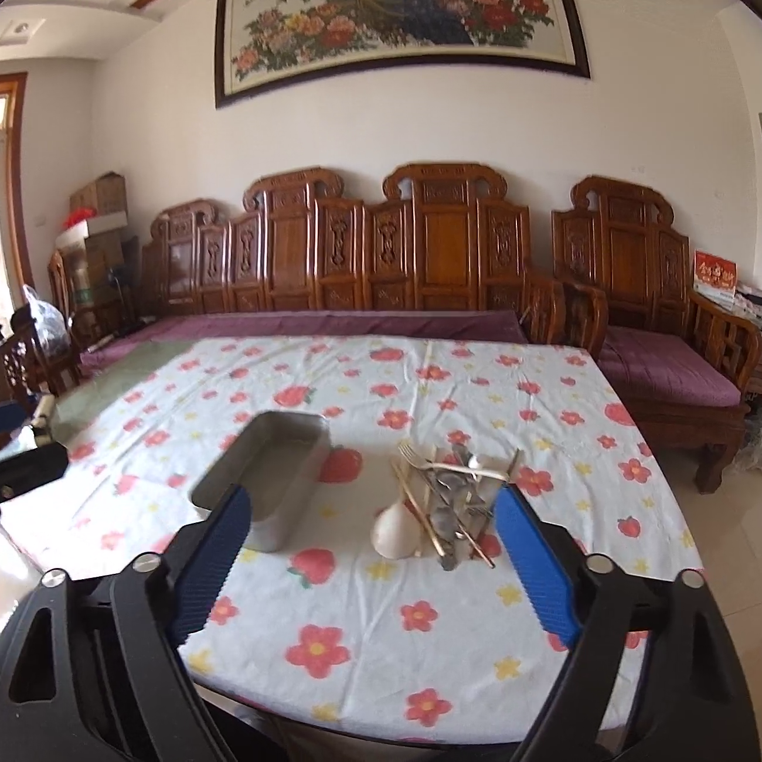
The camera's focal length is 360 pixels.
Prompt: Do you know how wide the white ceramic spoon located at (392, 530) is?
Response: ~5.6 centimeters

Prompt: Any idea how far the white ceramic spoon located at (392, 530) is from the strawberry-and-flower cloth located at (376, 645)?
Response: ~12.4 centimeters

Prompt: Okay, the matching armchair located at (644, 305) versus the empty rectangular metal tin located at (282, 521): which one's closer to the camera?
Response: The empty rectangular metal tin

